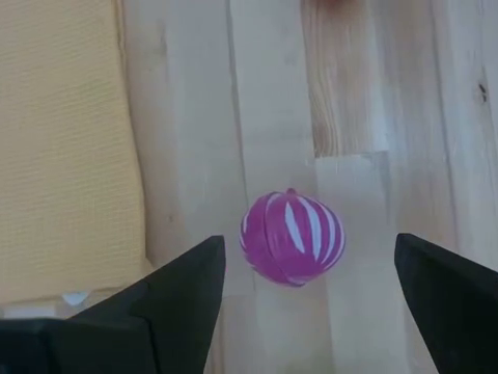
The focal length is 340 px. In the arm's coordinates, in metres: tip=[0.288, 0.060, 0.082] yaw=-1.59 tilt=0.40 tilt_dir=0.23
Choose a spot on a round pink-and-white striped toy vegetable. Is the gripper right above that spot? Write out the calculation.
Round pink-and-white striped toy vegetable: at (292, 238)
Spot straight below the gripper: (313, 231)
Error right in the picture ≈ -0.010 m
Error up in the picture ≈ -0.003 m
Picture right, in the arm's axes = (cos(yaw), sin(yaw)) = (cos(-1.59), sin(-1.59)) = (-0.019, -1.000)
Picture up, in the arm's axes = (-sin(yaw), cos(yaw)) = (1.000, -0.019)
Move = error right × picture right + error up × picture up = -0.010 × (-0.019, -1.000) + (-0.003) × (1.000, -0.019) = (-0.003, 0.010) m
New position = tip + move = (0.288, 0.060) + (-0.003, 0.010) = (0.285, 0.070) m
Distance to move = √((-0.003)² + 0.010²) = 0.010 m
Lined up (within 0.02 m)? 0.010 < 0.02, so yes
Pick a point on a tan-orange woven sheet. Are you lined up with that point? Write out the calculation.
Tan-orange woven sheet: at (39, 145)
Spot straight below the gripper: (313, 231)
Error right in the picture ≈ -0.168 m
Error up in the picture ≈ 0.047 m
Picture right, in the arm's axes = (cos(yaw), sin(yaw)) = (cos(-1.59), sin(-1.59)) = (-0.019, -1.000)
Picture up, in the arm's axes = (-sin(yaw), cos(yaw)) = (1.000, -0.019)
Move = error right × picture right + error up × picture up = -0.168 × (-0.019, -1.000) + 0.047 × (1.000, -0.019) = (0.050, 0.167) m
New position = tip + move = (0.288, 0.060) + (0.050, 0.167) = (0.338, 0.227) m
Distance to move = √(0.050² + 0.167²) = 0.174 m
Lined up (within 0.02 m)? 0.174 ≥ 0.02, so no
